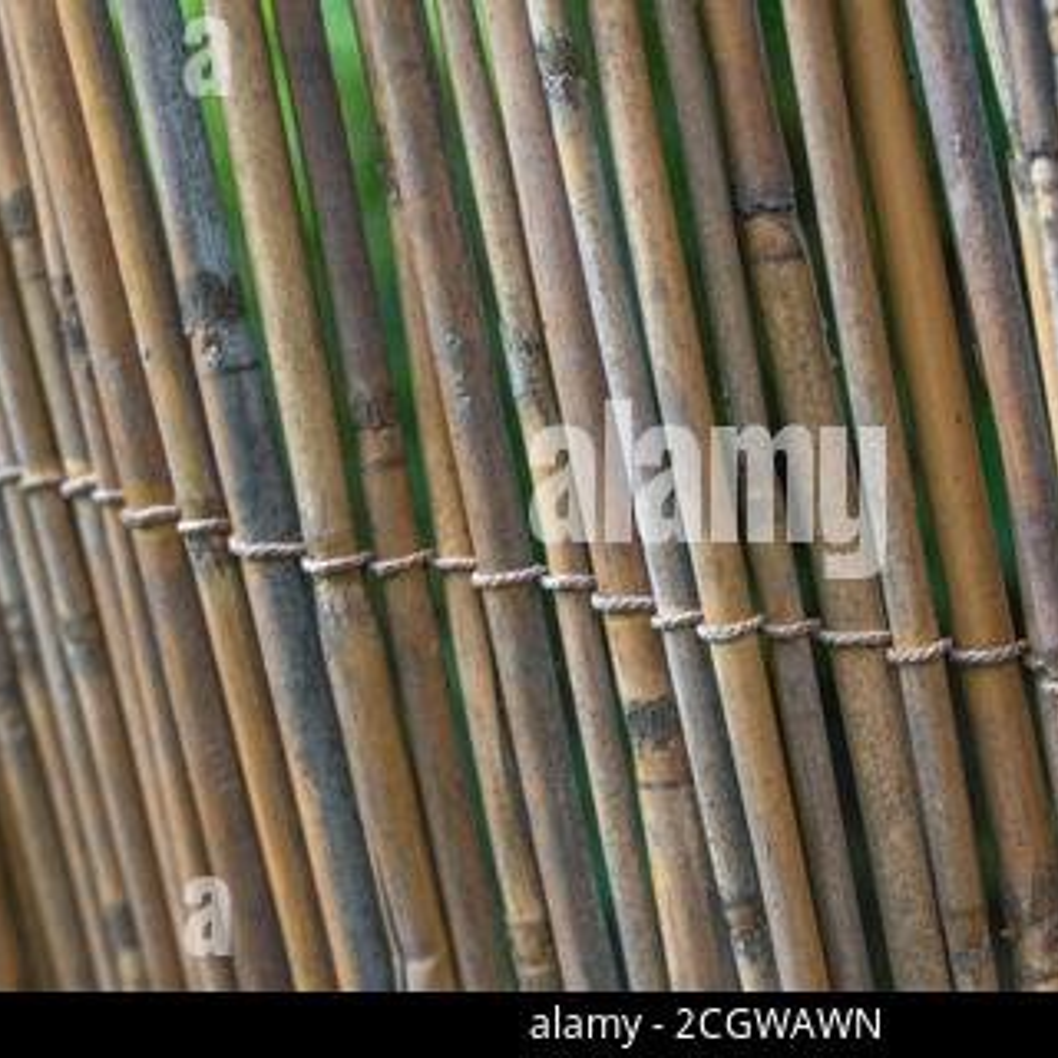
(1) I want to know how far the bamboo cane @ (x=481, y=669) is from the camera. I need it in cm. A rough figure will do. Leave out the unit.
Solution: 52
